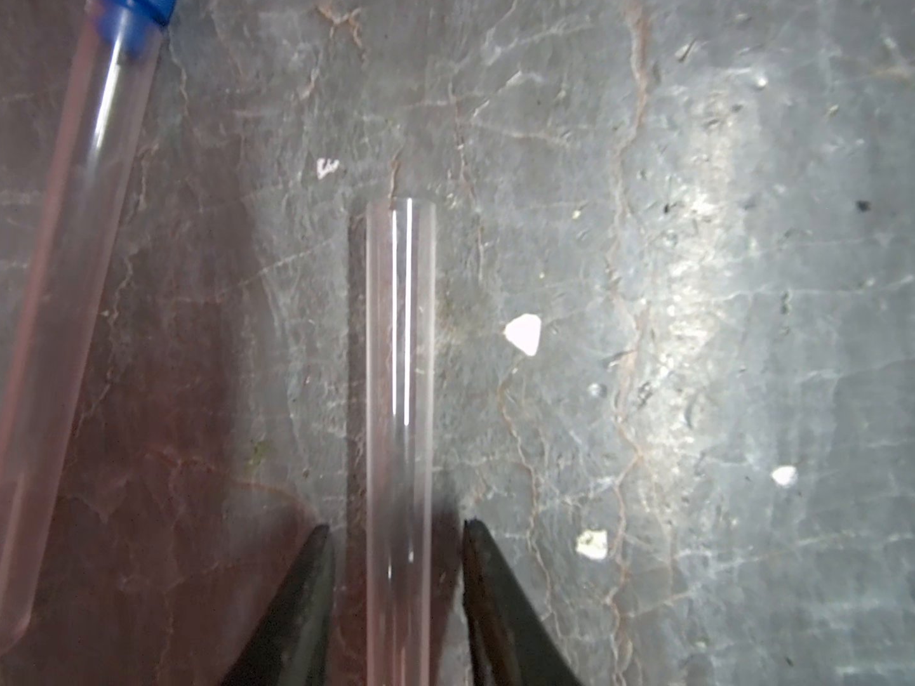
After a pan to centre the stoppered tube at x=58, y=319 that goes twice as far as needed, on which side of centre does the stoppered tube at x=58, y=319 end up, left or right?
Right.
Sweeping the gripper from the image's left edge toward its right edge, which object does it meet first, the stoppered tube at x=58, y=319 or the open test tube at x=398, y=384?
The stoppered tube.
